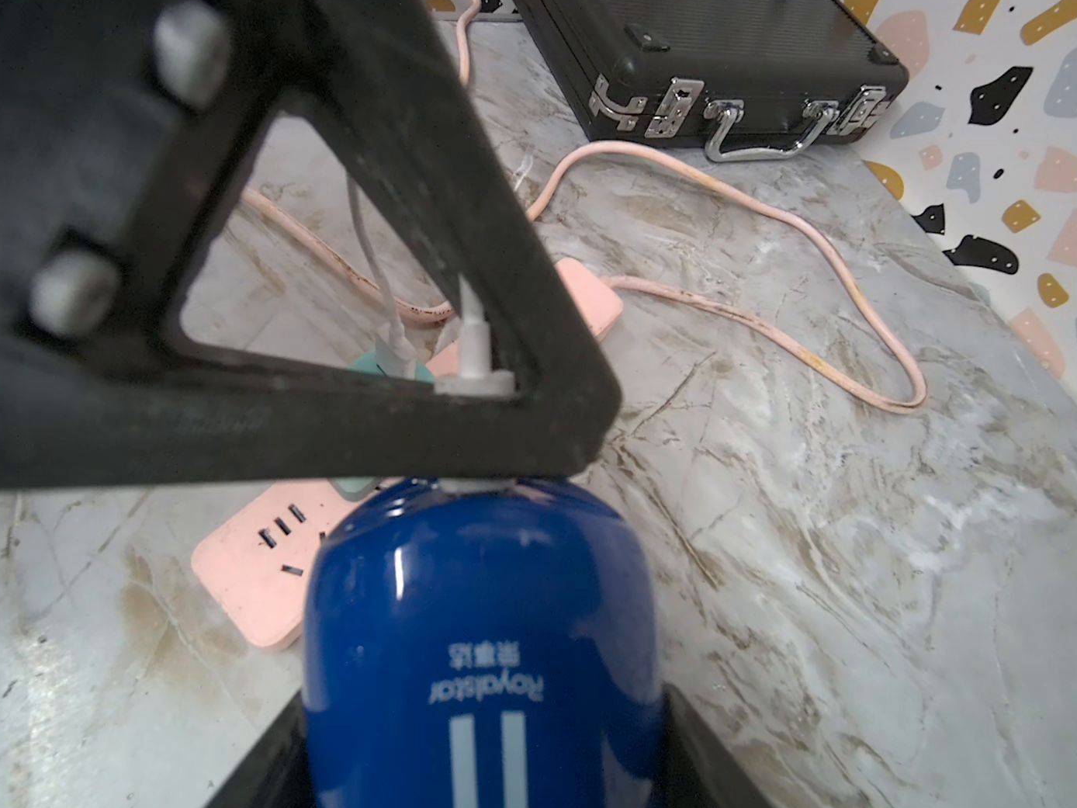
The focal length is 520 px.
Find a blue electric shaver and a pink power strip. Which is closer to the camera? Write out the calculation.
Blue electric shaver: at (478, 598), depth ≈ 7.1 cm
Pink power strip: at (257, 575), depth ≈ 18.0 cm
Depths: 7.1 < 18.0
Answer: blue electric shaver
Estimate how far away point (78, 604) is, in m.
0.188
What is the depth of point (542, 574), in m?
0.073
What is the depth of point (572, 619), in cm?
7.4
